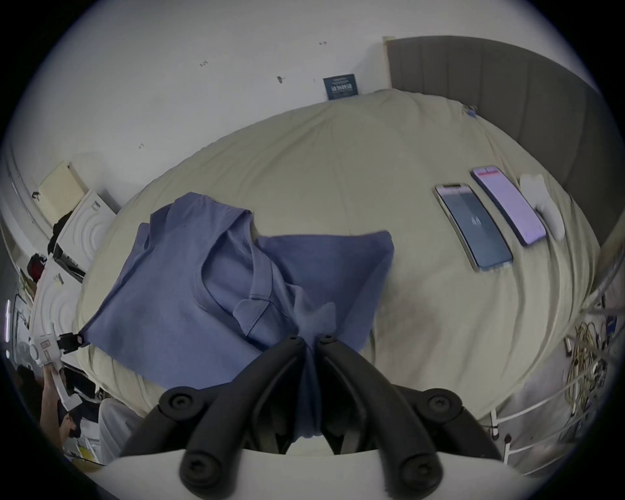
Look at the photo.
Estimate the camera's range to the spot at pixel <365, 255>. Say it as you would aloud.
Answer: nineteen centimetres
Report the depth value at the spot at pixel <377, 124>. Say it as you would aloud.
Answer: thirty-seven centimetres
Depth estimate for the spot at pixel <345, 137>, please. Say it as you would aloud.
Answer: thirty-six centimetres
what depth is the spot at pixel <297, 139> at
Say it as you would aloud.
Answer: forty-two centimetres
From the viewpoint of this shot, is the spot at pixel <287, 225> under 20 centimetres away? (yes/no)
Answer: no
The spot at pixel <426, 215> is how far from the camera? Say it as you would aloud.
Answer: twenty-one centimetres
What distance separates the spot at pixel <460, 163> from the camera? Say it as you would aloud.
Answer: twenty-four centimetres
